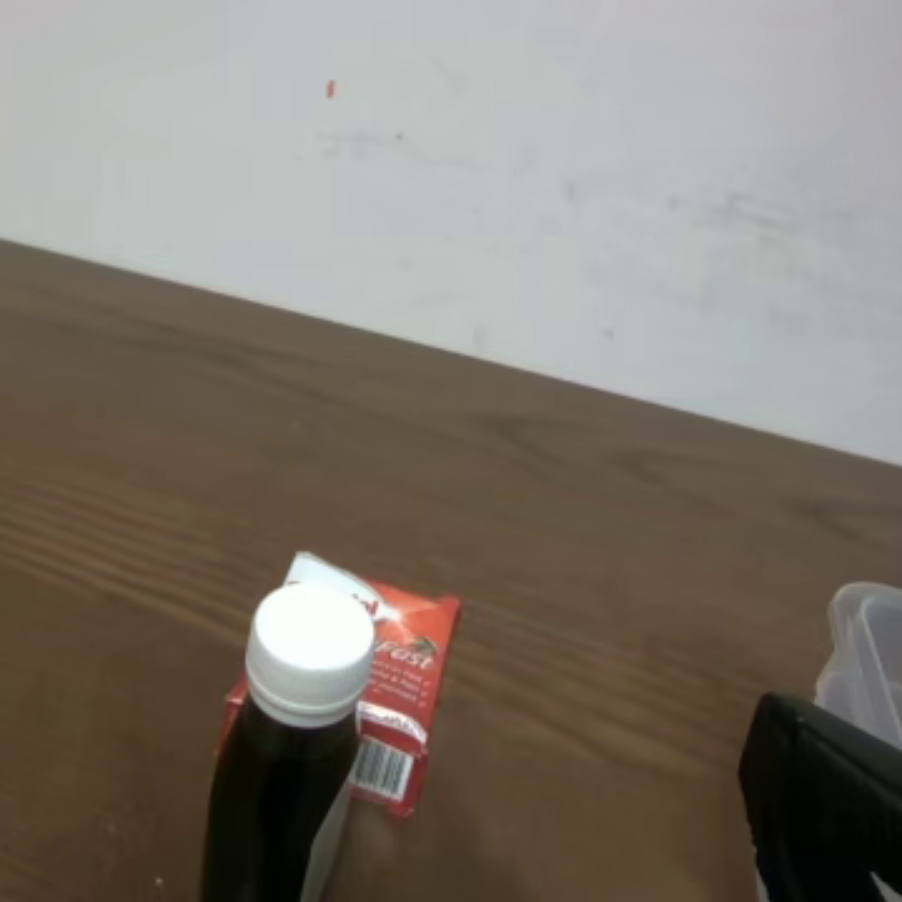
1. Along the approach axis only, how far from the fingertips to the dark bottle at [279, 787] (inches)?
2.8 in
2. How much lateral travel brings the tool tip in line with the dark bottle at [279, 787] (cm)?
left 1.4 cm
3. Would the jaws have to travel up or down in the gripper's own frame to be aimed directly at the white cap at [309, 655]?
down
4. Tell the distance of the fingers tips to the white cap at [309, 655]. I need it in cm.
9.1 cm
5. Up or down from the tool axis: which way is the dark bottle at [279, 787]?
down
